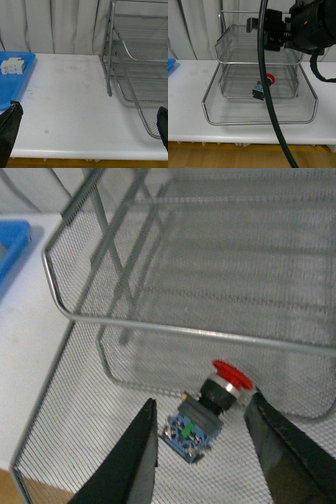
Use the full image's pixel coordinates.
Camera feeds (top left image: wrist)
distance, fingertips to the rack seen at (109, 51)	17.4 in
